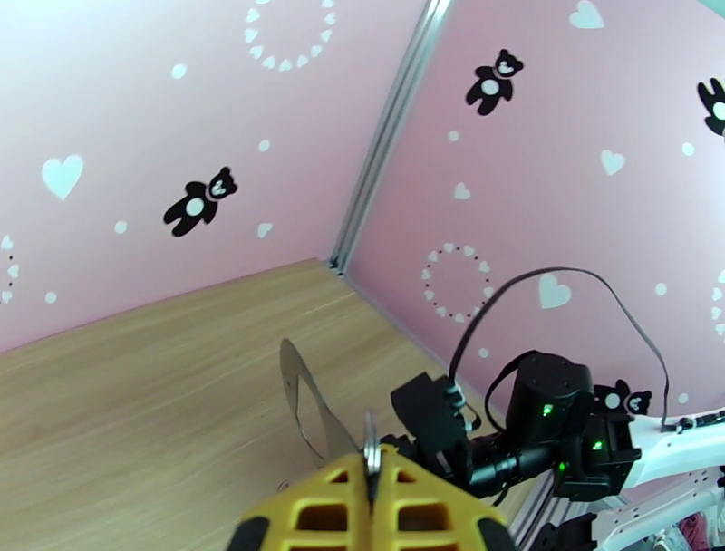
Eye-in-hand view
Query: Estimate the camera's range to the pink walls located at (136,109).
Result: The scene depth at the pink walls located at (136,109) is 409mm.
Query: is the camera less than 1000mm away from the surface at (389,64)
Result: Yep.
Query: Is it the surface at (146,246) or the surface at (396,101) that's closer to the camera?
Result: Comparing how far the surface at (146,246) and the surface at (396,101) are from the camera, the nearer is the surface at (146,246).
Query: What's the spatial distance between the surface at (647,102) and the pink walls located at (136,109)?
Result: The Euclidean distance from the surface at (647,102) to the pink walls located at (136,109) measures 825mm.
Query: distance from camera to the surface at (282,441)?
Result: The distance from the camera to the surface at (282,441) is 507mm.
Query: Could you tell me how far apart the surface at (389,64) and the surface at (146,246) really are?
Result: Measured point to point, the surface at (389,64) and the surface at (146,246) are 608mm apart.
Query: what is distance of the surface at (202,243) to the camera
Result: The surface at (202,243) lies at roughly 654mm from the camera.
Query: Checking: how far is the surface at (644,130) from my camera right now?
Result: The z-distance from the camera to the surface at (644,130) is 487mm.
